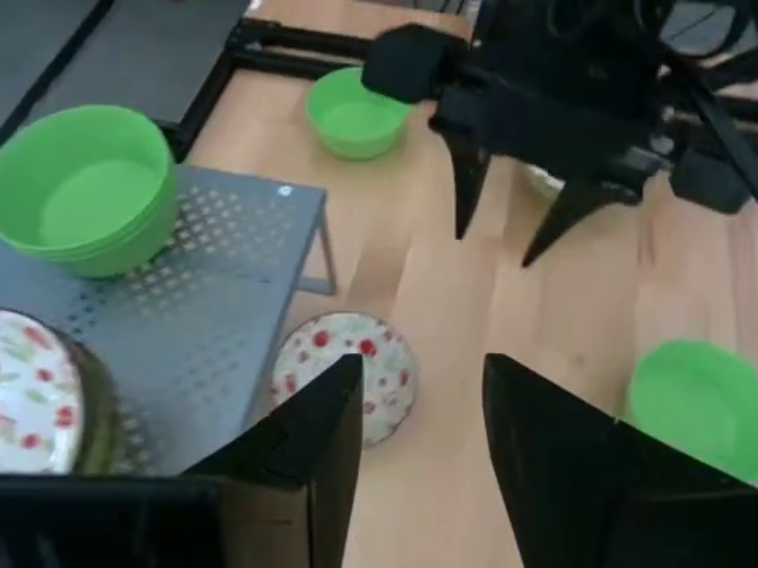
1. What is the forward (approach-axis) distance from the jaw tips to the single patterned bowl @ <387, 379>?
Estimated 31.3 cm.
